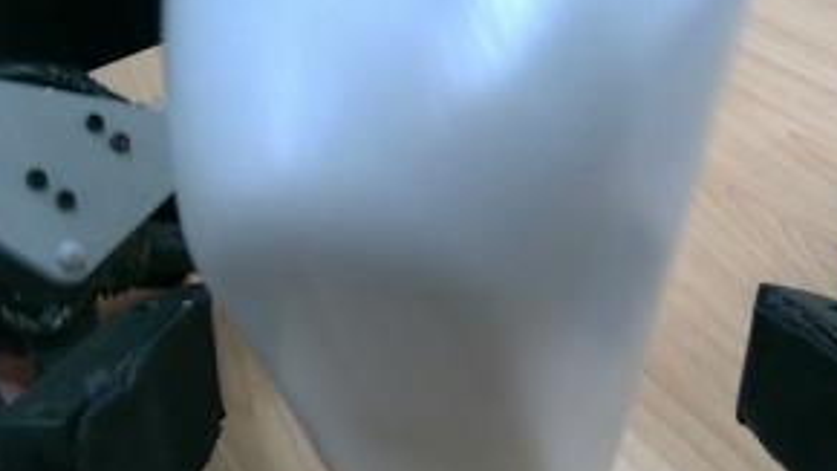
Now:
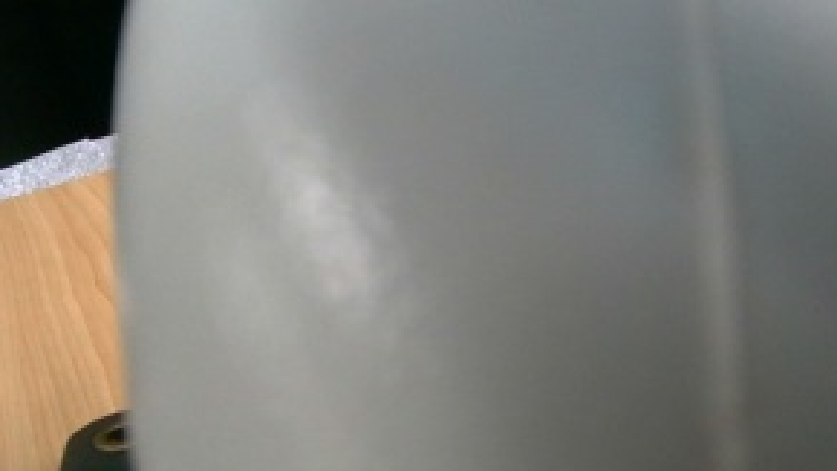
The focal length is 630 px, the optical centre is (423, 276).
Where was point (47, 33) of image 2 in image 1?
out of view
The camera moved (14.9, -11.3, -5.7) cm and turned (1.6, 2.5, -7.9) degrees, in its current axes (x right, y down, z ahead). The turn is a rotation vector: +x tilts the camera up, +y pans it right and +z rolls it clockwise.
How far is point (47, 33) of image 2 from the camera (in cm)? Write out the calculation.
In image 1: out of view, so can't triangulate
Depth: about 109.3 cm
